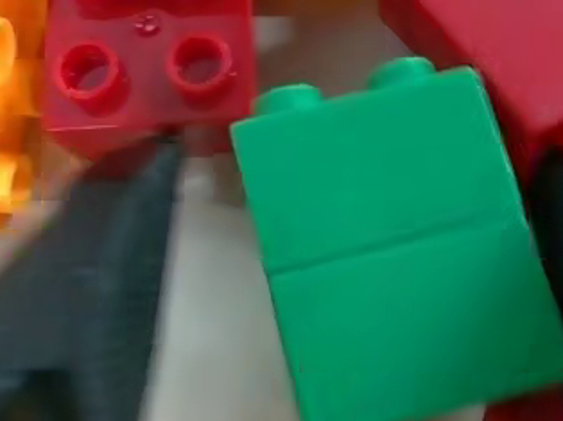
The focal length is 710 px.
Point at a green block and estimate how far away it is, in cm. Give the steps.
Location: (416, 312)
Edges: (364, 92), (443, 412)
Span in the image = √((443 − 364)² + (412 − 92)²) = 330 px
Real span ≈ 3.8 cm
Depth = focal length × real span / span in the image = 710 × 3.8 / 330 = 8.2 cm
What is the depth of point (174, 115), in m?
0.10
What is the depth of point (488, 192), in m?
0.08
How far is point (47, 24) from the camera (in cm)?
10.3
